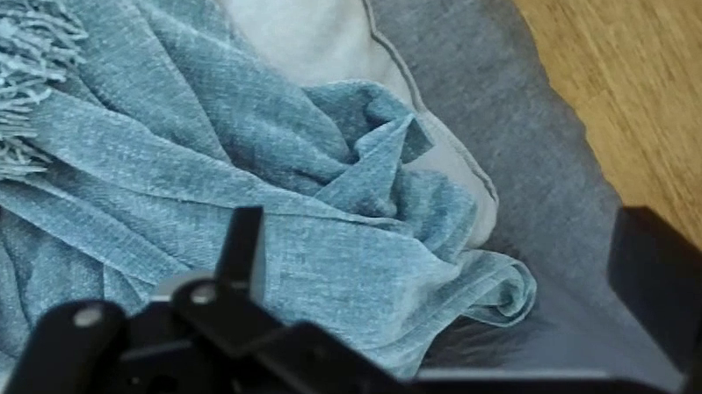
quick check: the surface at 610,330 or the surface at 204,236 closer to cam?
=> the surface at 204,236
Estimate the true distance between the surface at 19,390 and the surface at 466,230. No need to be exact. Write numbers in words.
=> forty-three centimetres
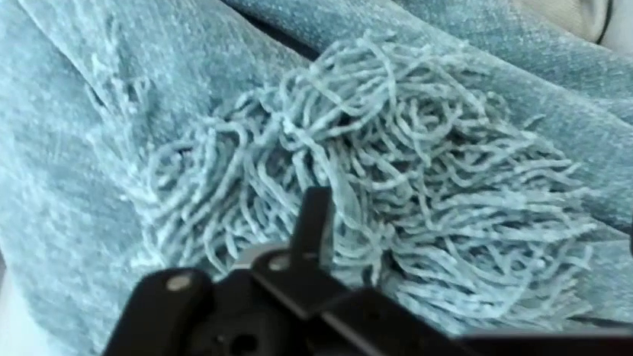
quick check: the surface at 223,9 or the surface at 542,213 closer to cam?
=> the surface at 542,213
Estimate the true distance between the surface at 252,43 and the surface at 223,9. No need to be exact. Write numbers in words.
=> three centimetres
